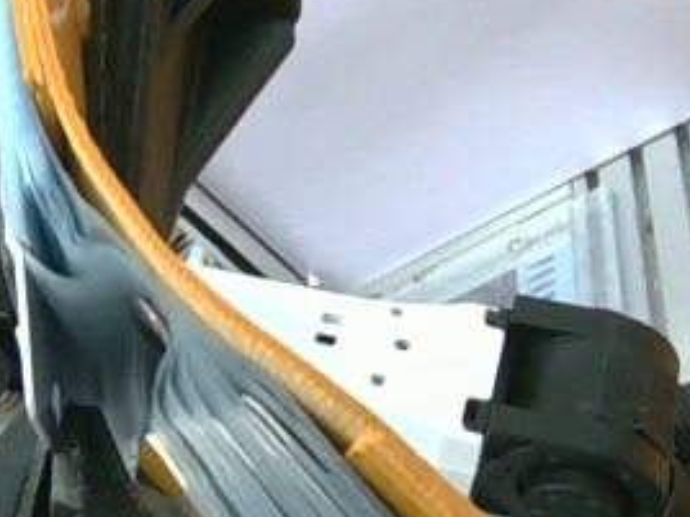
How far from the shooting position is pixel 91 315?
4.55 inches

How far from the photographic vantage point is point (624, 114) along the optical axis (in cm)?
73.3

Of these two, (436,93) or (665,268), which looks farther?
(436,93)

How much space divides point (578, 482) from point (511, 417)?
32mm

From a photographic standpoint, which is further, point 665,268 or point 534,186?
point 534,186

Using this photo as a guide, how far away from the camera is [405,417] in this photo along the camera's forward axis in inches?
16.96

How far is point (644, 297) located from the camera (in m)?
0.657

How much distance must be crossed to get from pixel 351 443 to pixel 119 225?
0.033m

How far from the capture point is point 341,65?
28.49 inches

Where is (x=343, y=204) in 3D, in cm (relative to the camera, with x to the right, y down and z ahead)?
(-0.5, -3.8, 80.1)

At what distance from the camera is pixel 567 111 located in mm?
736

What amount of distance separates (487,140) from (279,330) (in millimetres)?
345

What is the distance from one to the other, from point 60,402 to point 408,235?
2.286 ft

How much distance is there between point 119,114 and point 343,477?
0.241 ft

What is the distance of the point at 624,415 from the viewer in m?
0.430

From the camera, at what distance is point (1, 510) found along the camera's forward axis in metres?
0.098

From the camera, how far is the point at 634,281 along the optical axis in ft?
2.197

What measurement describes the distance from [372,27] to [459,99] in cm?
7.6

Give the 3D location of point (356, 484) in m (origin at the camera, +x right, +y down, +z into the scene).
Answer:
(0.001, 0.019, 0.094)

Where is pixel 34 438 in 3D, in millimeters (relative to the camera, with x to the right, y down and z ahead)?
(-35, 21, 122)
